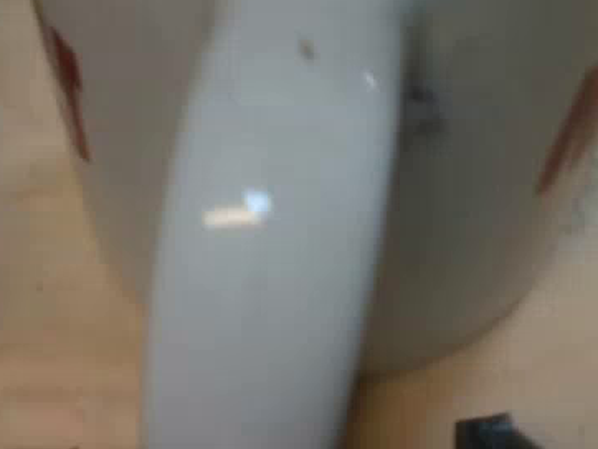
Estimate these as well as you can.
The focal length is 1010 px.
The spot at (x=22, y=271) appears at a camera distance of 16 centimeters.
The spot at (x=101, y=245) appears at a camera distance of 16 centimeters.
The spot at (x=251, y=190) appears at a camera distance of 7 centimeters.
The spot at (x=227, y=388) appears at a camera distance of 7 centimeters.
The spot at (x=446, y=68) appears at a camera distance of 10 centimeters.
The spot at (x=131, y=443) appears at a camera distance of 15 centimeters.
